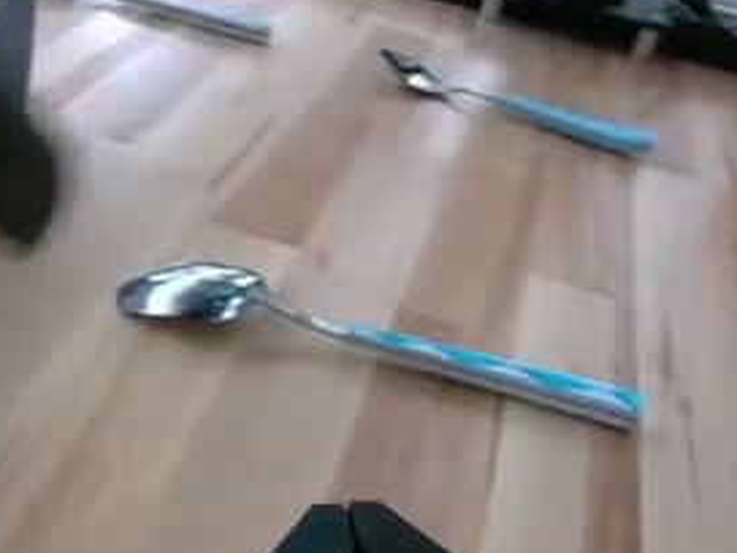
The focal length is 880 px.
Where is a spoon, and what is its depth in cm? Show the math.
Location: (188, 291)
Edges: (131, 279), (638, 396)
Apparent size = √((638 - 131)² + (396 - 279)²) = 520 px
True size ≈ 17.3 cm
Depth = focal length × true size / apparent size = 880 × 17.3 / 520 = 29.3 cm
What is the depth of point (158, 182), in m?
0.366
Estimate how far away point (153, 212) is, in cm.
34.5
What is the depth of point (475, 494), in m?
0.252
